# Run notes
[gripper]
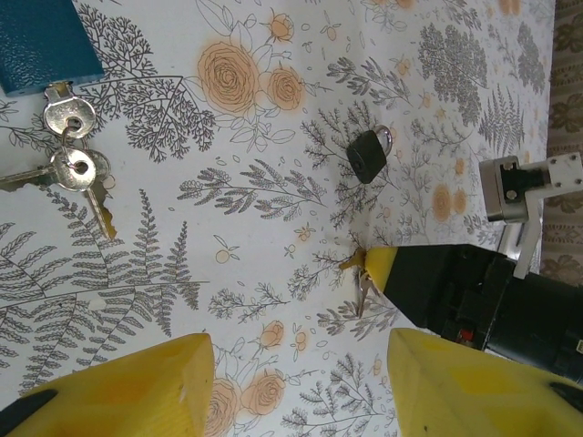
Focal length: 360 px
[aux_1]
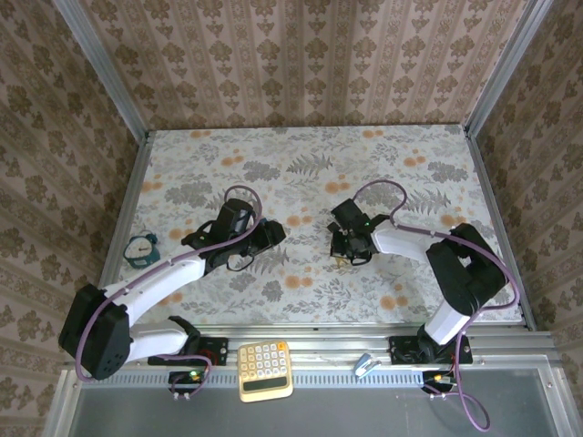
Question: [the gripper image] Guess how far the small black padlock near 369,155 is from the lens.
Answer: 27.0 cm.

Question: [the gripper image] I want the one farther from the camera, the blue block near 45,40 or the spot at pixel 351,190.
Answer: The spot at pixel 351,190.

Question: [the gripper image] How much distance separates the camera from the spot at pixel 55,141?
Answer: 15.3 cm.

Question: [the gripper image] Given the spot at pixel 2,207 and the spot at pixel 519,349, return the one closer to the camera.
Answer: The spot at pixel 2,207.

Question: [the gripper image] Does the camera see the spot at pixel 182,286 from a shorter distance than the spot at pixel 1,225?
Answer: No.

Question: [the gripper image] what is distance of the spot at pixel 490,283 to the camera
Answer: 19.5 cm.

